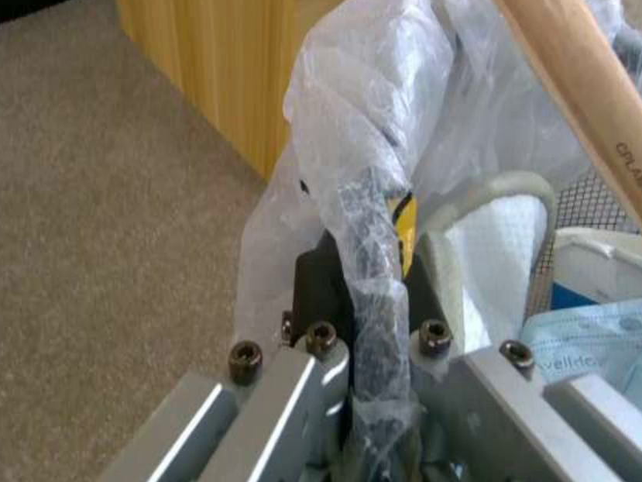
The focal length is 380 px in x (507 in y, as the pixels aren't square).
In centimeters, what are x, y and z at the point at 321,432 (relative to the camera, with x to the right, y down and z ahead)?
(0.0, 3.5, 9.3)

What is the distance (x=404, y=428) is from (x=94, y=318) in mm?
403

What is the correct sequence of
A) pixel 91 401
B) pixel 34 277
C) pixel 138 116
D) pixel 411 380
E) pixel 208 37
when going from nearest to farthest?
pixel 411 380
pixel 91 401
pixel 34 277
pixel 208 37
pixel 138 116

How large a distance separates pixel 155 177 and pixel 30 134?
0.577 feet

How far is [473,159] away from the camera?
17.3 centimetres

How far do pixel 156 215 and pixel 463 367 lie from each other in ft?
1.510

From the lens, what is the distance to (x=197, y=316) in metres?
0.417

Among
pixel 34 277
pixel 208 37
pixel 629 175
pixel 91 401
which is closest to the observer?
pixel 629 175

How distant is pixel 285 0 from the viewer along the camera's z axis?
372mm

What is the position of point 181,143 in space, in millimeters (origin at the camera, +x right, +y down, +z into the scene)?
(-201, -105, 543)

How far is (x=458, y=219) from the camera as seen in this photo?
0.169m

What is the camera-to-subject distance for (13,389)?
1.148 ft

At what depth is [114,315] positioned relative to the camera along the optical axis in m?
0.402

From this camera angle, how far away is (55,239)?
1.429ft

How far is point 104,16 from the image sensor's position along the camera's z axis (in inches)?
26.33

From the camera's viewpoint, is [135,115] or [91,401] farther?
[135,115]

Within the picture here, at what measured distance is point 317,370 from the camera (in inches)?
3.52

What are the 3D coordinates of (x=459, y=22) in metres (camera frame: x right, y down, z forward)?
(0.051, -0.060, 0.139)

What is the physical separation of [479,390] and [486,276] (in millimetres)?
99

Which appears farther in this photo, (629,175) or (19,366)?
(19,366)

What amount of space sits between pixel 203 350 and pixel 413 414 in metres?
0.341

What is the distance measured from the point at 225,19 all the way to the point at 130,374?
31.2cm

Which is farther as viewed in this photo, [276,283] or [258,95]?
[258,95]
